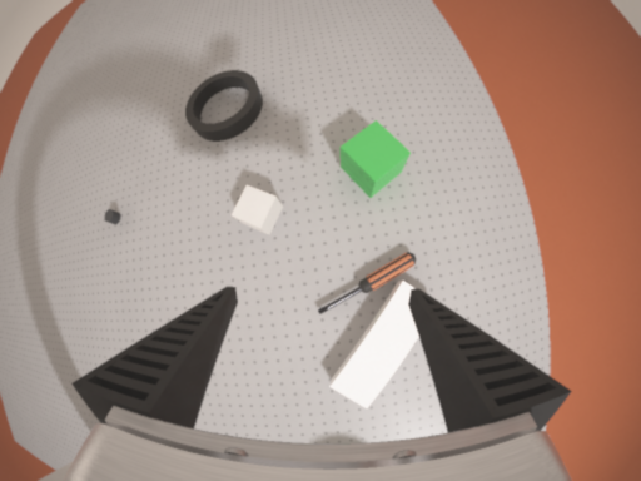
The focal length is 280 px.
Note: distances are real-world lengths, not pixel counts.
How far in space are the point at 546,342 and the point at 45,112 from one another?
1.049 metres

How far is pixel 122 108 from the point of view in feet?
1.138

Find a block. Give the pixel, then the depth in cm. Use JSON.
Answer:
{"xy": [378, 350], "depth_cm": 23.9}

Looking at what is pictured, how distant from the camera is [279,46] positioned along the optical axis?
0.337 meters

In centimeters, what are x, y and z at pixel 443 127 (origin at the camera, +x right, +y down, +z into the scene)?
(14.9, -13.7, 29.6)

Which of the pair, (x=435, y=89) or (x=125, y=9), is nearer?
(x=435, y=89)

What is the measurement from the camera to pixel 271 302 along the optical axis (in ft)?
0.903

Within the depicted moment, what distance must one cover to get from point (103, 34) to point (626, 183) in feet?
7.546

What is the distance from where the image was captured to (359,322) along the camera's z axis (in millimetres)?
265

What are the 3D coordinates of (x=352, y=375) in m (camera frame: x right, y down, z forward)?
(0.030, 0.124, 0.236)

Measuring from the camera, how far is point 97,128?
346mm

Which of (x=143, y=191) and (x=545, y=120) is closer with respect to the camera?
(x=143, y=191)

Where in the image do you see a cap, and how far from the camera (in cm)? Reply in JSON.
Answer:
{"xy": [112, 217], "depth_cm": 29.1}

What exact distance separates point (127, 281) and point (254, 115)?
0.262 metres

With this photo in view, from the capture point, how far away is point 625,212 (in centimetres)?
81.7

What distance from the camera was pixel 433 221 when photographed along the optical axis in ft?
0.910

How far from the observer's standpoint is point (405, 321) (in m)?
0.242

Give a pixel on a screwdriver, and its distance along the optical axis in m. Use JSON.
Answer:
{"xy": [377, 278], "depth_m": 0.257}

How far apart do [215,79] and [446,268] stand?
0.361 m

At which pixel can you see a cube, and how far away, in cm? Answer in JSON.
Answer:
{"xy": [257, 209], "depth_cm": 25.8}

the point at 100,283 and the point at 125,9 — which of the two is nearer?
the point at 100,283
